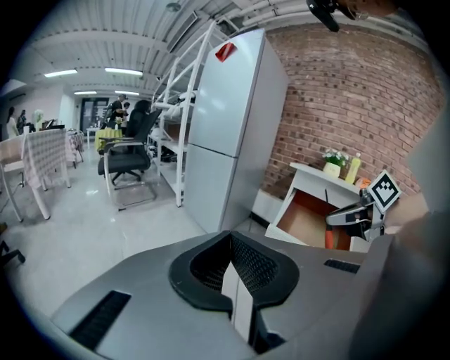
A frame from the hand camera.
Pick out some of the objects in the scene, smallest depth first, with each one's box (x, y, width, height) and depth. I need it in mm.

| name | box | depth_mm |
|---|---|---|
| grey refrigerator | [184, 30, 104, 203] | 458 |
| white metal rack | [148, 20, 76, 187] | 1446 |

